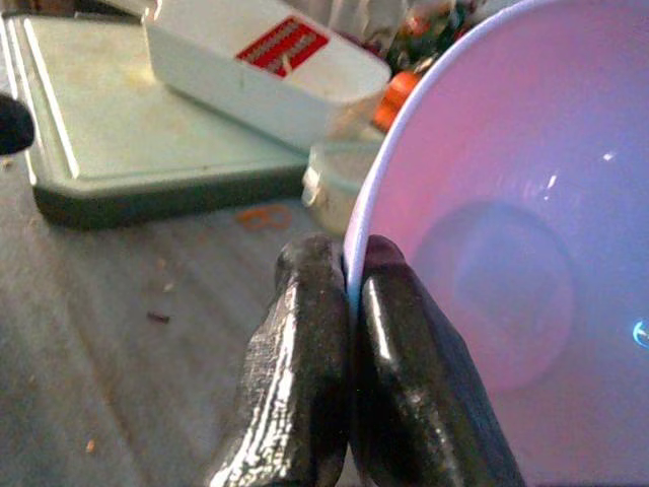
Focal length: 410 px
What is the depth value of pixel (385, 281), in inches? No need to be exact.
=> roughly 3 inches
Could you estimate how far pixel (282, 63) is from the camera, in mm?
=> roughly 319 millimeters
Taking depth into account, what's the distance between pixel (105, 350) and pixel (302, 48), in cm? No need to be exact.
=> roughly 26 centimeters
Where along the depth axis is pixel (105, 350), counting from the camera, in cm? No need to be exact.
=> roughly 17 centimeters
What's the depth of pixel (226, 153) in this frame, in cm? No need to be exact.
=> roughly 29 centimeters
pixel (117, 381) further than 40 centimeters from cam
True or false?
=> false
